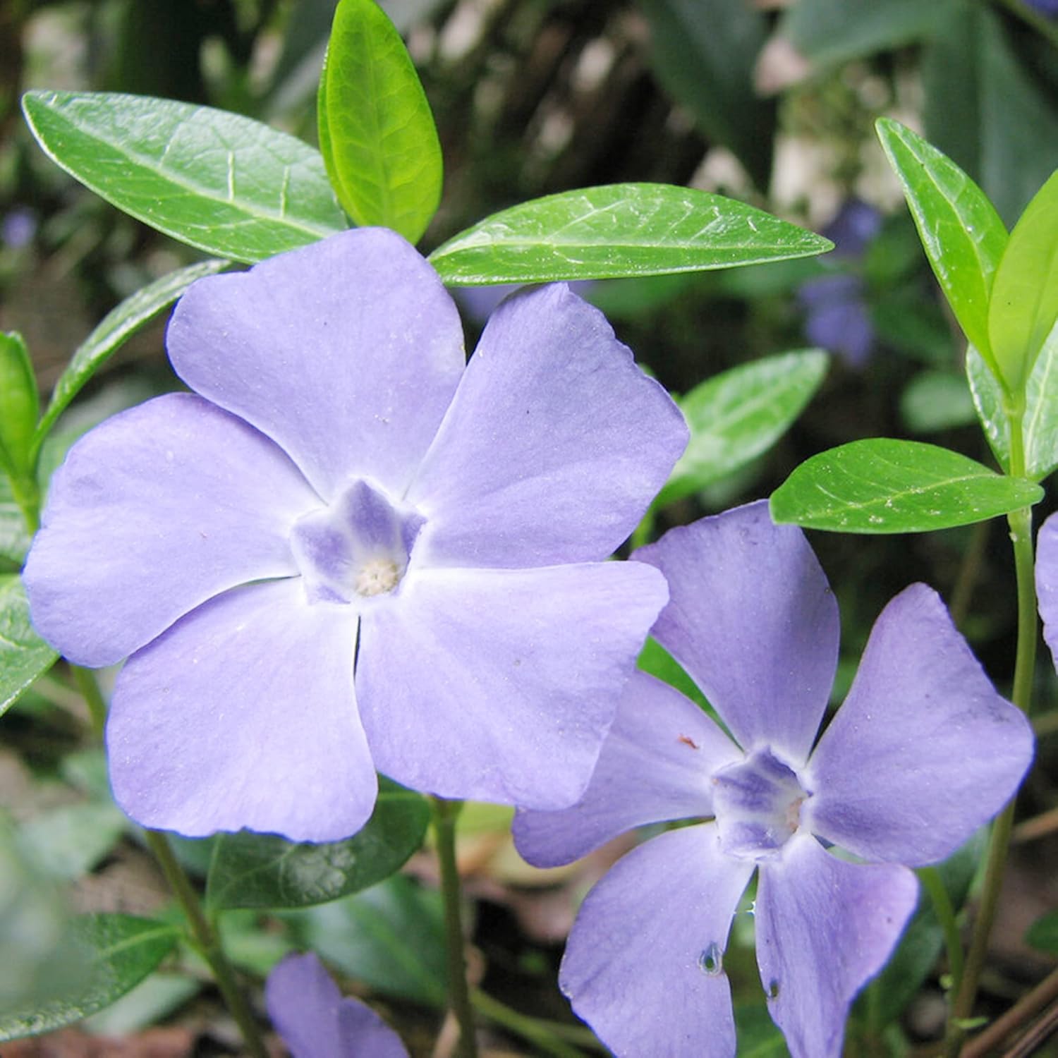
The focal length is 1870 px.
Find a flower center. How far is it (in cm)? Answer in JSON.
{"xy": [355, 546], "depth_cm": 9.6}
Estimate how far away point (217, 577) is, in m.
0.089
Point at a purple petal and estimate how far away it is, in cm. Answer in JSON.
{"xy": [503, 676], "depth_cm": 8.3}
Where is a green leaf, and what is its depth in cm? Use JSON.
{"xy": [620, 238], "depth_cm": 9.2}
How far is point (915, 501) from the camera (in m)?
0.085
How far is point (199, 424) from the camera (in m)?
0.089
